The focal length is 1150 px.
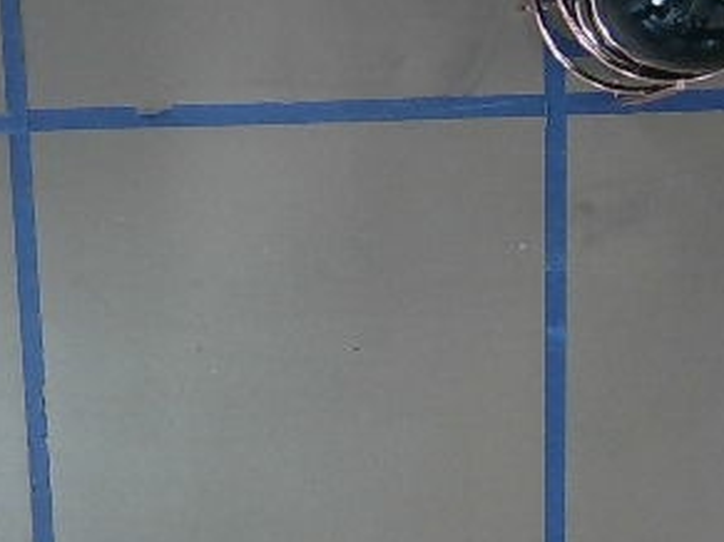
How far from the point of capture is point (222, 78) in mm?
527

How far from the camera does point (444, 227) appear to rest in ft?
1.733

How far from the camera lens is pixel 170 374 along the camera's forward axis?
0.541 metres

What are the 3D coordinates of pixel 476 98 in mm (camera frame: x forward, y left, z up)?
(522, -52, 78)

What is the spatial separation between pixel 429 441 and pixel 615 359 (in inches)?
3.75

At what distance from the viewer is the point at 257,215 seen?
53.2 cm

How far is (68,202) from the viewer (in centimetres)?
53.6

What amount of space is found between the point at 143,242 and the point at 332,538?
16.6 centimetres

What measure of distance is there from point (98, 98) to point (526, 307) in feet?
0.713

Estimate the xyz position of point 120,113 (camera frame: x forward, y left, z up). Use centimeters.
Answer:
(53.1, 11.0, 7.2)

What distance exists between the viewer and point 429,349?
0.534 m

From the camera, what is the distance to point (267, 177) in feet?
1.740

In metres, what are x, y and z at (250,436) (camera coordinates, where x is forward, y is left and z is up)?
(0.542, 0.053, -0.078)

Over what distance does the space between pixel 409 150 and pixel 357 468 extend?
0.151 m

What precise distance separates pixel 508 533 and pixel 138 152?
0.814 ft

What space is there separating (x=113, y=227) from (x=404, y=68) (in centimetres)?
15.2

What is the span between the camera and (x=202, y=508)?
546mm

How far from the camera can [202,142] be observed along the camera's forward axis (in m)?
0.530
